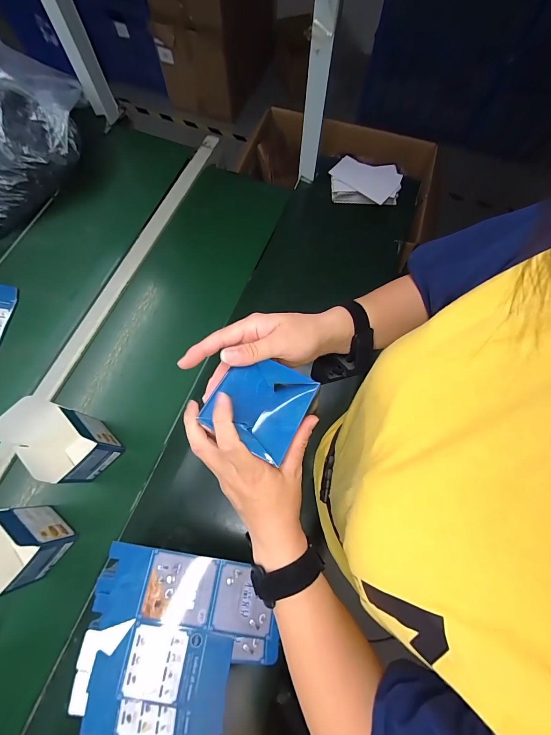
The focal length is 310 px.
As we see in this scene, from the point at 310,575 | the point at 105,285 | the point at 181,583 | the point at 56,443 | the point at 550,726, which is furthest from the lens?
the point at 105,285

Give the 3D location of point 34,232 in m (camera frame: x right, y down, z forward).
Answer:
(-0.576, -0.321, 0.750)

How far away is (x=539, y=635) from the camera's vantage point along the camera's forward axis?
141 millimetres

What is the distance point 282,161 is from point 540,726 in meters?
1.440

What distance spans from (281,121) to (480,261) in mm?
1160

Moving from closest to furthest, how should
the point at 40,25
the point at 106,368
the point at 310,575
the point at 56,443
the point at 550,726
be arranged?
the point at 550,726 < the point at 310,575 < the point at 56,443 < the point at 106,368 < the point at 40,25

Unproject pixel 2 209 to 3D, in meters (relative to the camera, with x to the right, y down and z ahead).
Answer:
(-0.587, -0.340, 0.675)

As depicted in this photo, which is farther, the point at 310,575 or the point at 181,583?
the point at 181,583

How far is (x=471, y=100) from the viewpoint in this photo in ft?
4.918

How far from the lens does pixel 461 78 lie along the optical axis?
1464 mm

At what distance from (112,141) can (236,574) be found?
106.4 cm

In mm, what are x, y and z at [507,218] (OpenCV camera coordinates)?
(213, -136, 288)

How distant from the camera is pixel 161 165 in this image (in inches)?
36.41

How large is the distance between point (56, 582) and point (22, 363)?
0.413 m

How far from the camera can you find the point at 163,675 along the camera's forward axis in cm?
38.0

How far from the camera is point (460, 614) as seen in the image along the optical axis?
16.5 cm

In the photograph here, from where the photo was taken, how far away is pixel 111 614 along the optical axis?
1.293 ft

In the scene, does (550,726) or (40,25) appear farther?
(40,25)

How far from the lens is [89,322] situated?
2.197ft

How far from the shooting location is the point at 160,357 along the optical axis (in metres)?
0.678

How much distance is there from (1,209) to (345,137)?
3.471 feet

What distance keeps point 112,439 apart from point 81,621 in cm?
27.7

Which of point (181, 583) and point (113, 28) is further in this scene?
point (113, 28)
